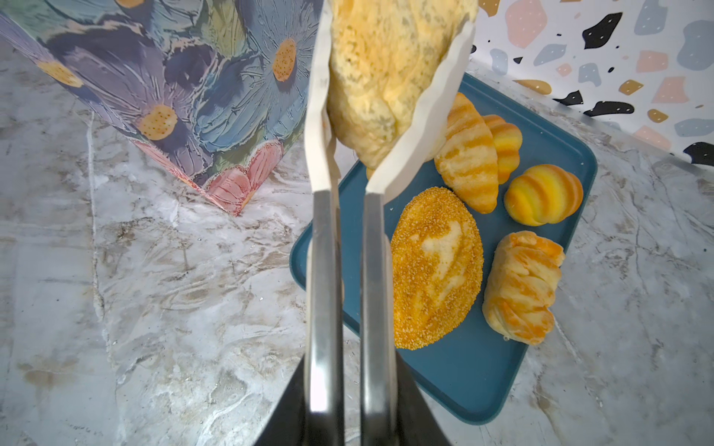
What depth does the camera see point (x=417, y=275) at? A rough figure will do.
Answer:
24 cm
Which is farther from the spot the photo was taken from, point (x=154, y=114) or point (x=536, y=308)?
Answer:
Point (x=536, y=308)
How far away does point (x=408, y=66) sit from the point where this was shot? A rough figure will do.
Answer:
10 cm
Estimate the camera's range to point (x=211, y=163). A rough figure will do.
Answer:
23 cm
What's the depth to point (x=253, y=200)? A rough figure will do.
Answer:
32 cm
